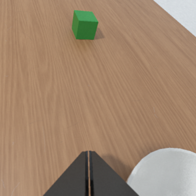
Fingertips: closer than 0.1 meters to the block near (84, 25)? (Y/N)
N
